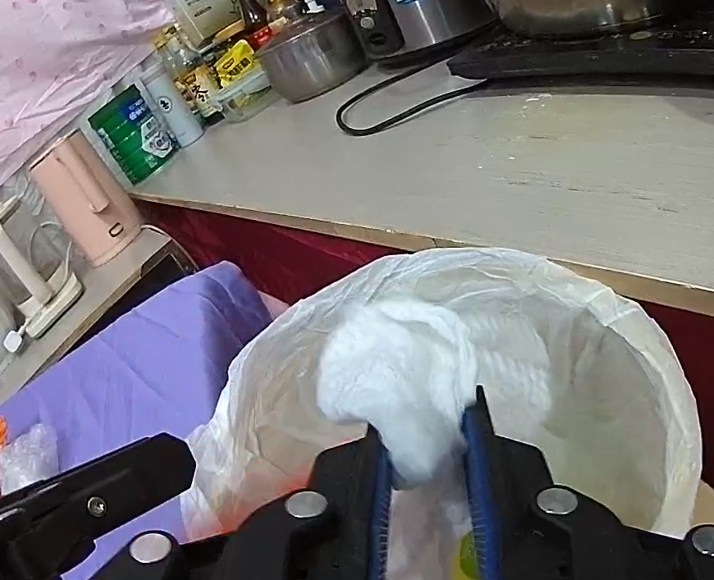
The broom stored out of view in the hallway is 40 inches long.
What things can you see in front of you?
I can see a lined bin, a white wad in my gripper, a pink kettle, a green can, bottles, a metal pot, a black cord and a purple cloth.
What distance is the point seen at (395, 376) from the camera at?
Its depth is about 11.1 cm.
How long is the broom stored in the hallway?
The broom in the hallway is 40 inches long.
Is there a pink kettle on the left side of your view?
Yes, a pink kettle stands on the left.
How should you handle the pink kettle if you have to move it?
Grip its handle and keep it upright.
